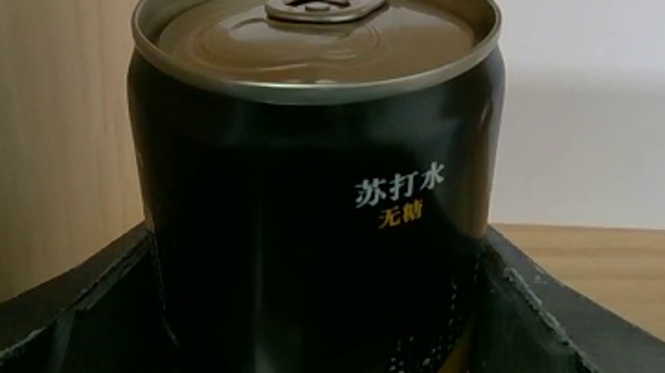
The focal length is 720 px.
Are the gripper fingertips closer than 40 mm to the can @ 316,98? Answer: no
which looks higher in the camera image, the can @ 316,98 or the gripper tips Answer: the can @ 316,98
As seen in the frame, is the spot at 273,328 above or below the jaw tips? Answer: below
